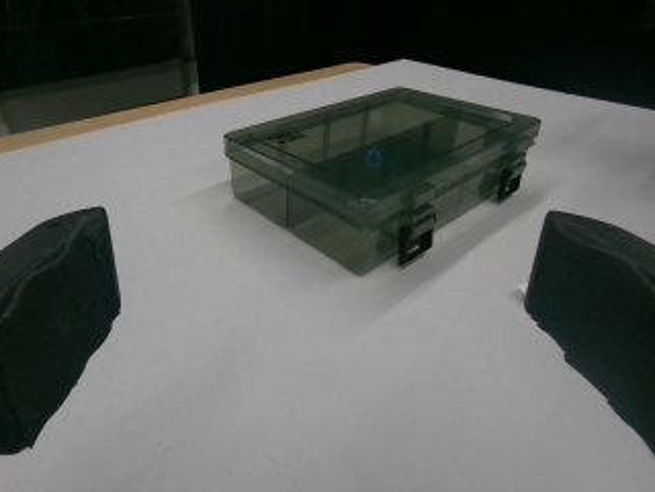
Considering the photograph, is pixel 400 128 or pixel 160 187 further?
pixel 400 128

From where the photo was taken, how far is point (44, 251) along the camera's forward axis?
0.067 metres

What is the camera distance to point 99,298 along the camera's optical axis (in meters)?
0.076

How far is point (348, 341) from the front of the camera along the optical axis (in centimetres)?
21.3

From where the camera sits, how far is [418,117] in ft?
1.295

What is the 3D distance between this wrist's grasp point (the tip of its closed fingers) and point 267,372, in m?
0.107

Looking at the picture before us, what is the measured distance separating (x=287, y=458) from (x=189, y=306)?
0.317ft

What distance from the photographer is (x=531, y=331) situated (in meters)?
0.227

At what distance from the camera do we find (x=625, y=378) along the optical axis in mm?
72

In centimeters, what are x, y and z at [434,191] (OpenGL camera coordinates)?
(6.1, 3.1, -26.0)

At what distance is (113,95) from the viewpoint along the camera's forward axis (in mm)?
1643

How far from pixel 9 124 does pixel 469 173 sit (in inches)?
64.38

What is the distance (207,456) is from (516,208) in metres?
0.271

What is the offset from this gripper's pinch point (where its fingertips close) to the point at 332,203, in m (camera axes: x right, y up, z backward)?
(0.006, 0.018, -0.133)

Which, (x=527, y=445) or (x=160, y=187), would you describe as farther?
(x=160, y=187)

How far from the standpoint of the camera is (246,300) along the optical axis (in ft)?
0.760

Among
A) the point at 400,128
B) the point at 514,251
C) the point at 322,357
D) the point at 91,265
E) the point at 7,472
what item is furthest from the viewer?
the point at 400,128

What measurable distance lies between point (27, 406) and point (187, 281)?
7.34 inches

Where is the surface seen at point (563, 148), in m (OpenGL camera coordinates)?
(0.224, 0.093, -0.441)

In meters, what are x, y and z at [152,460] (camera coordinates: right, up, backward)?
(-0.064, -0.078, -0.156)

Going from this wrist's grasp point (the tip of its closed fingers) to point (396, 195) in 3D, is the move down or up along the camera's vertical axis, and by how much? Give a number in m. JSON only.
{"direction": "up", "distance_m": 0.022}

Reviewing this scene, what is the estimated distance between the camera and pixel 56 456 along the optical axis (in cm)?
15.4

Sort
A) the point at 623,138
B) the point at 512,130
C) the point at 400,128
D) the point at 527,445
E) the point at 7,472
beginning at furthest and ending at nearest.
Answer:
the point at 623,138
the point at 400,128
the point at 512,130
the point at 527,445
the point at 7,472

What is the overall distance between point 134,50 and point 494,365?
6.523ft

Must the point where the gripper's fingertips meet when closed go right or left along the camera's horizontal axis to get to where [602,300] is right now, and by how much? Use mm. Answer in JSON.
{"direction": "right", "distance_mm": 49}

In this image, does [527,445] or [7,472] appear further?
[527,445]

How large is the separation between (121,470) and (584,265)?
157mm
